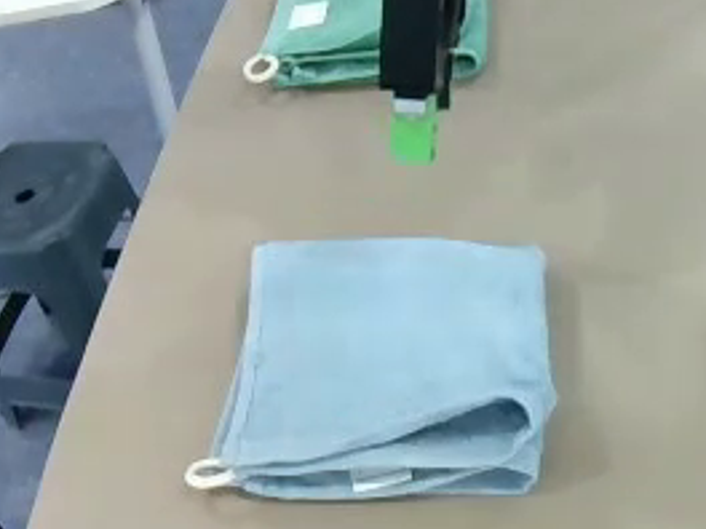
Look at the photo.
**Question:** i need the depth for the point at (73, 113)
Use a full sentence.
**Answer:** Measured from the camera, the point at (73, 113) is 247.9 cm away.

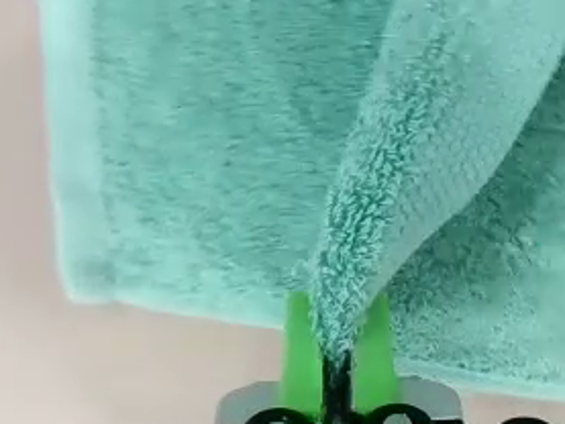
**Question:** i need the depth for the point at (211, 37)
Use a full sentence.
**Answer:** Measured from the camera, the point at (211, 37) is 20.3 cm away.

